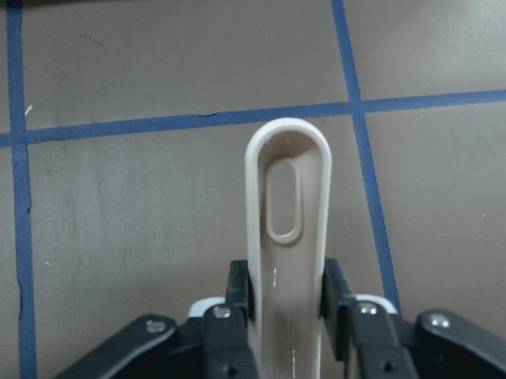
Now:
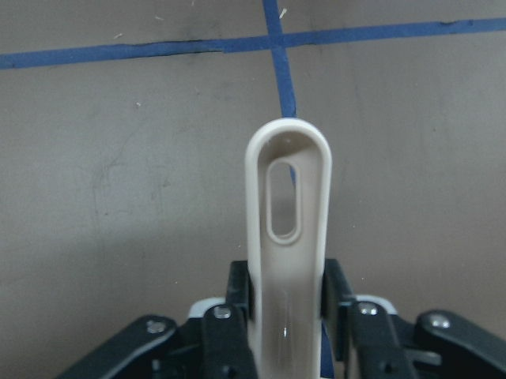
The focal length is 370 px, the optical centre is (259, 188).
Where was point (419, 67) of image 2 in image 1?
[171, 161]
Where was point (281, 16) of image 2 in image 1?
[27, 113]
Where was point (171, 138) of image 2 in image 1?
out of view
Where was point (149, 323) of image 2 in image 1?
on the gripper
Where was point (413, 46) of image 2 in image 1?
[166, 140]
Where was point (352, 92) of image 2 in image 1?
[95, 189]
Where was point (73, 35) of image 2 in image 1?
out of view
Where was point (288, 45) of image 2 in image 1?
[32, 141]
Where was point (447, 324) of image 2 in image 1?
on the gripper
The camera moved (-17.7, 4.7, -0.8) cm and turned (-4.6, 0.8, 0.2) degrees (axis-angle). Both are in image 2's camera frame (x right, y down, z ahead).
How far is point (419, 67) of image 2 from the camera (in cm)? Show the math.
Match in image 1: (171, 161)
Lens distortion: small
Corrected for the turn = (171, 161) rotated by (4.6, -0.8, -0.2) degrees = (165, 131)
Parallax in x = 165 − 419 = -254 px
Pixels from centre = 165 − 259 = -94 px
Depth = (focal length × move right − pixels from centre × move ahead) ÷ parallax = (370 × (-17.7) − (-94) × (-0.8)) ÷ (-254) = (-6549 − 75.2) ÷ (-254) = -6624.2 ÷ (-254) = 26.1 cm
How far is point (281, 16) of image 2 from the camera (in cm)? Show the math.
Match in image 1: (27, 113)
Lens distortion: small
Corrected for the turn = (27, 113) rotated by (4.6, -0.8, -0.2) degrees = (15, 82)
Parallax in x = 15 − 281 = -266 px
Pixels from centre = 15 − 259 = -244 px
Depth = (focal length × move right − pixels from centre × move ahead) ÷ parallax = (370 × (-17.7) − (-244) × (-0.8)) ÷ (-266) = (-6549 − 195.2) ÷ (-266) = -6744.2 ÷ (-266) = 25.4 cm
